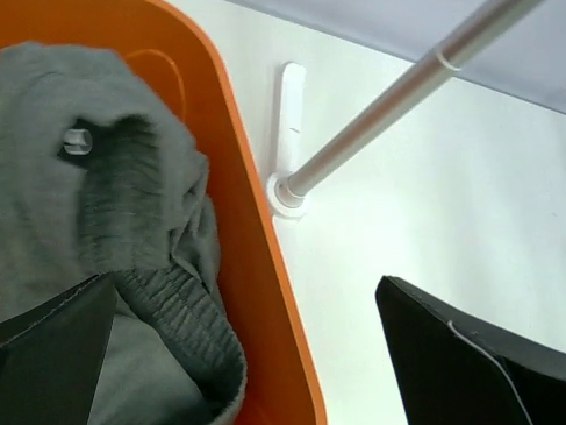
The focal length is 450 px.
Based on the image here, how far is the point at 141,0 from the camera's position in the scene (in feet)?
1.083

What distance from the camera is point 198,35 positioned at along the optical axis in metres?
0.340

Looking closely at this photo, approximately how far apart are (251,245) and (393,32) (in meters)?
0.512

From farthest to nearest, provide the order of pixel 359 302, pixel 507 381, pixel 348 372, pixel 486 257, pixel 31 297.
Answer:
pixel 486 257, pixel 359 302, pixel 348 372, pixel 31 297, pixel 507 381

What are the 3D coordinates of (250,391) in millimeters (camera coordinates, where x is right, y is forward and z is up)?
(-25, 332, -134)

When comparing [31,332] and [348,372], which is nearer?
[31,332]

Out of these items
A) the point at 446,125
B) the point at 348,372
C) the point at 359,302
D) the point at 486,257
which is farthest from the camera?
the point at 446,125

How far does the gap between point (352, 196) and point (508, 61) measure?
1.319 feet

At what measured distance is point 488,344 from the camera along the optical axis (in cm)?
9.0

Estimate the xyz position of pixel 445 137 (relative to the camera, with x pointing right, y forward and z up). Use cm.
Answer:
(23.6, 68.0, 10.8)

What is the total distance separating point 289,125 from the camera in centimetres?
54.3

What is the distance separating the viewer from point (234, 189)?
332mm

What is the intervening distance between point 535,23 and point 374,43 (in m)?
0.229

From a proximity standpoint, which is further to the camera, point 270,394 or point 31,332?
point 270,394

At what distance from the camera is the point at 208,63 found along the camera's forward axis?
0.341 m

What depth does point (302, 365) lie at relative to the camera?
27.4 cm

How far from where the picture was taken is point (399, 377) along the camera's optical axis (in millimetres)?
132

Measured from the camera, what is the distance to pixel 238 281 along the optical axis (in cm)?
33.8

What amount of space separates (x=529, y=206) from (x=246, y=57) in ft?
1.548

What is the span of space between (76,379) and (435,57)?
28.6cm

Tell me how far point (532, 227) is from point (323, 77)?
1.240ft

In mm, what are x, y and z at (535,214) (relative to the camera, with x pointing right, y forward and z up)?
(377, 699, -4)

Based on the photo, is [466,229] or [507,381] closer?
[507,381]
